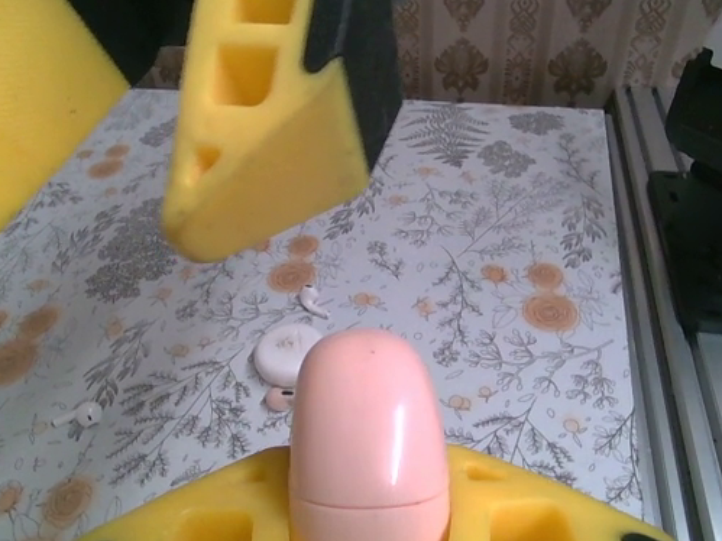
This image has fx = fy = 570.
(1) Measure the spot at pixel (385, 318) to the spot at pixel (332, 269), straight line. I need it in centimetres.
Solution: 7.3
(2) Guess how far the spot at pixel (332, 269) is from the lens. I need it in centimetres.
Solution: 46.5
(3) Between the spot at pixel (565, 177) and the spot at pixel (502, 142), how far is it (centimetres)?
Solution: 8.8
(4) For this image, determine the depth of the spot at pixel (392, 33). I need it in centimetres.
Solution: 11.1
